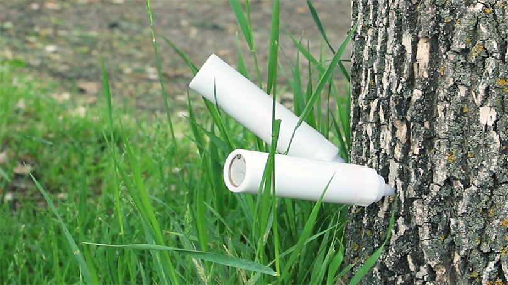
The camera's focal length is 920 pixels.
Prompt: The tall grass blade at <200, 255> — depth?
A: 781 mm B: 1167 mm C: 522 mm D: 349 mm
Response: A

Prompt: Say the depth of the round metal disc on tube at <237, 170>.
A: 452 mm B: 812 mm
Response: B

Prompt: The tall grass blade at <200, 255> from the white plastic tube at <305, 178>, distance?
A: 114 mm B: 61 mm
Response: A

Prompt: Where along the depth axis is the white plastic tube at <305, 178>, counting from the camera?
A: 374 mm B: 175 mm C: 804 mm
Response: C

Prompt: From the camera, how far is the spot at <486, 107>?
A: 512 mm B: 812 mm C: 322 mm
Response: B

